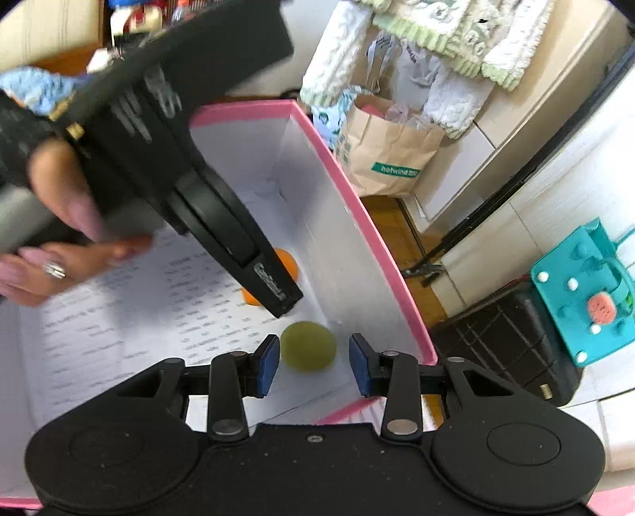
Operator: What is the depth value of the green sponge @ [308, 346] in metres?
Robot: 0.217 m
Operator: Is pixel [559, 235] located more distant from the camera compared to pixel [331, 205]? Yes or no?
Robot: yes
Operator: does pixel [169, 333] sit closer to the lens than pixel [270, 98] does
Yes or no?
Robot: yes
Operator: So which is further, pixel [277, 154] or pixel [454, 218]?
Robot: pixel [454, 218]
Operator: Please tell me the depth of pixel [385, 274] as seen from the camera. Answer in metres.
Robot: 0.175 m
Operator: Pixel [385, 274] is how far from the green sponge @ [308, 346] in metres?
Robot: 0.082 m
